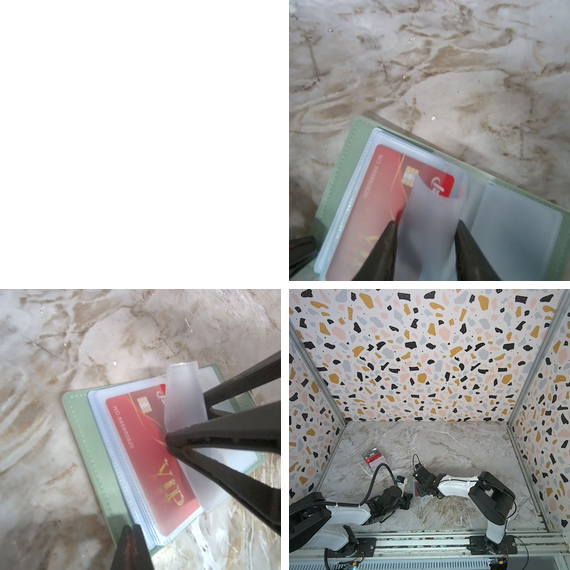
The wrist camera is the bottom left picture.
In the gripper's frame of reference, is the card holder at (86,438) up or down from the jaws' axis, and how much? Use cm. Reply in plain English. The card holder at (86,438) is 4.4 cm up.
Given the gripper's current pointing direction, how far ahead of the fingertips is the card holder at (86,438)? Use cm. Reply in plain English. I'd say 2.9 cm.
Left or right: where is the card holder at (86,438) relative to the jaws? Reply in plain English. Looks like left.
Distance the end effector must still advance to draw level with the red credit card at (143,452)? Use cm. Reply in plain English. About 3.1 cm, forward only.
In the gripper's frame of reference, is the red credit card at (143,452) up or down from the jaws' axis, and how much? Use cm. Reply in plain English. Roughly 3.4 cm up.
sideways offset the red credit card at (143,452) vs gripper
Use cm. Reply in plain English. From here, 0.9 cm to the right.
